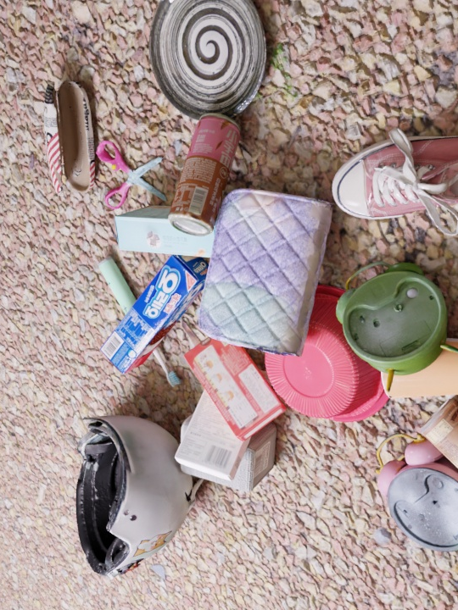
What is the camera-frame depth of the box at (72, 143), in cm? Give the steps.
Opposite edges: (66, 80), (77, 190)
Physical size parallel to the image plane ~ 16.1 cm
Size in pixels = sqrt((77 - 66)**2 + (190 - 80)**2) = 111 px
Focal length ~ 780 px
Depth = focal length * physical size / size in pixels = 780 * 16.1 / 111 = 113.1 cm
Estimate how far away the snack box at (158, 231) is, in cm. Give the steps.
Opposite edges: (115, 226), (214, 233)
Physical size parallel to the image plane ~ 13.5 cm
Size in pixels = sqrt((214 - 115)**2 + (233 - 226)**2) = 99 px
Depth = focal length * physical size / size in pixels = 780 * 13.5 / 99 = 106.4 cm
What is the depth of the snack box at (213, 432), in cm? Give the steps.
Opposite edges: (212, 400), (183, 471)
Physical size parallel to the image plane ~ 10.6 cm
Size in pixels = sqrt((212 - 183)**2 + (471 - 400)**2) = 77 px
Depth = focal length * physical size / size in pixels = 780 * 10.6 / 77 = 107.4 cm
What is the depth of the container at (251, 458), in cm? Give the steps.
Opposite edges: (180, 432), (277, 432)
Physical size parallel to the image plane ~ 14.0 cm
Size in pixels = 277 - 180 = 97 px
Depth = focal length * physical size / size in pixels = 780 * 14.0 / 97 = 112.6 cm
